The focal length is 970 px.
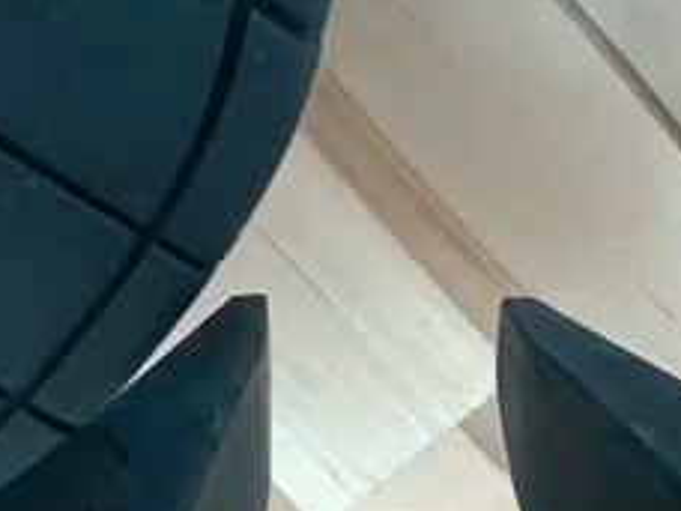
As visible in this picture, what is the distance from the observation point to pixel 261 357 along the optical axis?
92mm

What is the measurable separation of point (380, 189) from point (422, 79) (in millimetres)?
19

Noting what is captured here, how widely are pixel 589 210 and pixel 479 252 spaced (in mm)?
19

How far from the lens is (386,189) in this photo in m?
0.16

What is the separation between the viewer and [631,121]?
0.503ft

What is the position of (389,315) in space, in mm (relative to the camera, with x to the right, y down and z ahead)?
(8, 9, 161)

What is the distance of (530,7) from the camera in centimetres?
14.9

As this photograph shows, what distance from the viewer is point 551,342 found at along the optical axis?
0.312ft

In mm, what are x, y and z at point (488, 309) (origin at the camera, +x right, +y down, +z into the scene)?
(24, 8, 161)

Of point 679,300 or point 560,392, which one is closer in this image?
point 560,392

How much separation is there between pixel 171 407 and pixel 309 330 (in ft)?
0.28

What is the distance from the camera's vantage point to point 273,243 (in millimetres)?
158

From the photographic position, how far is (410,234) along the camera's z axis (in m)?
0.16

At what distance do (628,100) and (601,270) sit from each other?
0.091 ft

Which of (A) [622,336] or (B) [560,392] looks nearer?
(B) [560,392]

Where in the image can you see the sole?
(126, 342)

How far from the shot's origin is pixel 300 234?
0.16 metres

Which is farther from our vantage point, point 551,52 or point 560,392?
point 551,52
